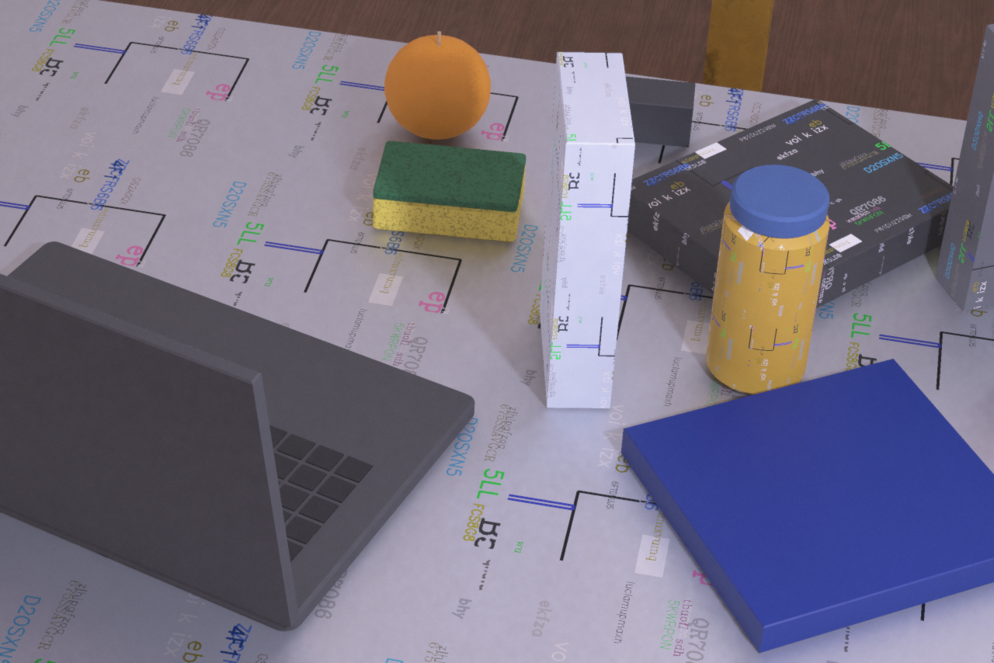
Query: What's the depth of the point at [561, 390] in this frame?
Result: 4.4 ft
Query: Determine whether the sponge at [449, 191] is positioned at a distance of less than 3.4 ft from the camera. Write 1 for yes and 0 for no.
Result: 0
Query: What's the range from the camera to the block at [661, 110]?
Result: 5.1 ft
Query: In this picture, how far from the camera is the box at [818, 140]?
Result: 5.0 ft
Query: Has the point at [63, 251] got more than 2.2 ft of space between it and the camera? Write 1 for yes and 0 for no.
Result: 1
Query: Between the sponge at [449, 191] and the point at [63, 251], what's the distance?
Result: 0.8 ft
